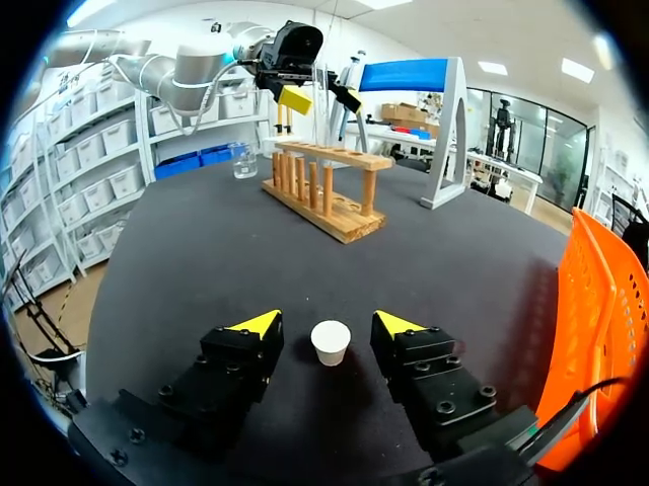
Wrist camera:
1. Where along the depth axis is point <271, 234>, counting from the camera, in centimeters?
About 24.8 centimeters from the camera.
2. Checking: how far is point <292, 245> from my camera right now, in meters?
I'd estimate 0.228 meters.
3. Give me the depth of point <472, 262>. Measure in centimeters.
Roughly 19.3 centimeters from the viewpoint.
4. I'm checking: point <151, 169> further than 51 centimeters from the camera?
yes
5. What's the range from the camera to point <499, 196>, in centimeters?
Approximately 225.7 centimeters.
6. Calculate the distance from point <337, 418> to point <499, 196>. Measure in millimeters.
About 3294 millimeters.
